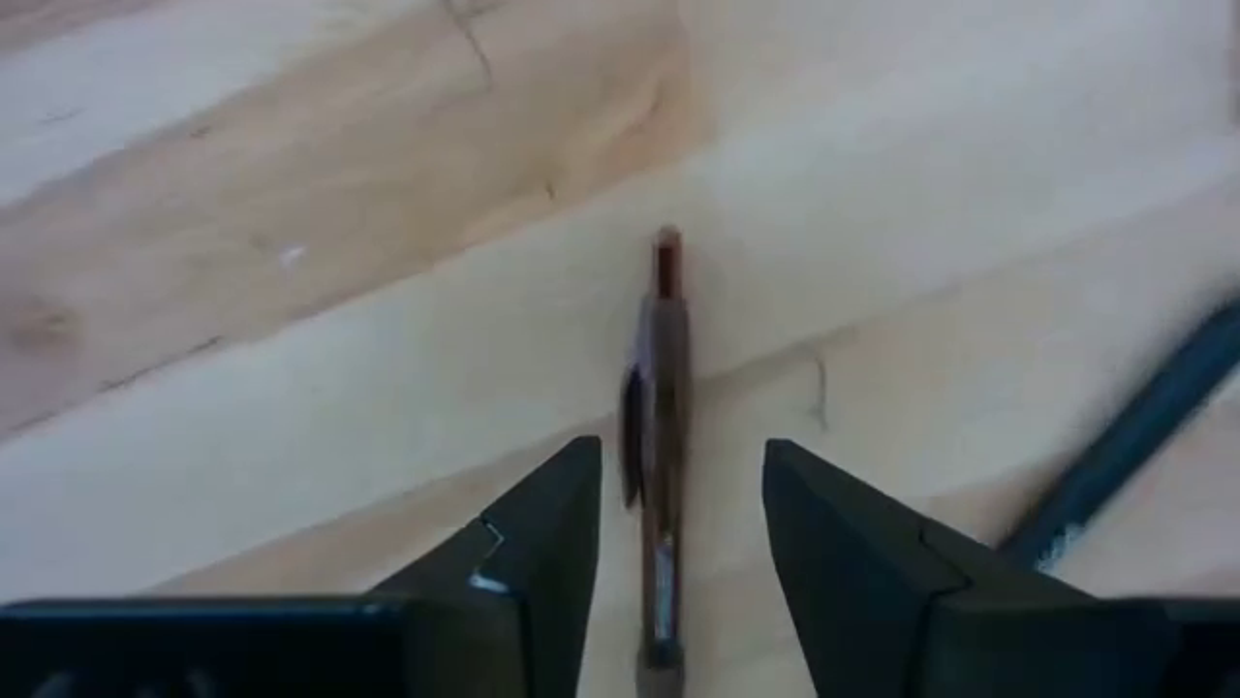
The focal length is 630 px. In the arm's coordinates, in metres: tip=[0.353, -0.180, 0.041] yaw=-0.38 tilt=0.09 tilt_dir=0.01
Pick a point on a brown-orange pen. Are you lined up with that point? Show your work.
Brown-orange pen: at (661, 388)
Spot straight below the gripper: (660, 401)
Error right in the image ~ 0.000 m
Error up in the image ~ 0.002 m
Image right, in the arm's axes = (cos(yaw), sin(yaw)) = (cos(-0.38), sin(-0.38)) = (0.929, -0.371)
Image up, in the arm's axes = (-sin(yaw), cos(yaw)) = (0.371, 0.929)
Move = error right * image right + error up * image up = 0.000 * (0.929, -0.371) + 0.002 * (0.371, 0.929) = (0.001, 0.002) m
Target = tip + move = (0.353, -0.180) + (0.001, 0.002) = (0.354, -0.178) m
Length of the move = sqrt(0.001**2 + 0.002**2) = 0.002 m
Lined up (within 0.02 m)? 0.002 < 0.02, so yes
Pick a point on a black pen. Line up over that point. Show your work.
Black pen: at (1144, 419)
Spot straight below the gripper: (660, 401)
Error right in the image ~ 0.111 m
Error up in the image ~ -0.006 m
Image right, in the arm's axes = (cos(yaw), sin(yaw)) = (cos(-0.38), sin(-0.38)) = (0.929, -0.371)
Image up, in the arm's axes = (-sin(yaw), cos(yaw)) = (0.371, 0.929)
Move = error right * image right + error up * image up = 0.111 * (0.929, -0.371) + (-0.006) * (0.371, 0.929) = (0.101, -0.047) m
Target = tip + move = (0.353, -0.180) + (0.101, -0.047) = (0.454, -0.227) m
Length of the move = sqrt(0.101**2 + (-0.047)**2) = 0.111 m
Lined up before moving (within 0.02 m)? 0.111 >= 0.02, so no
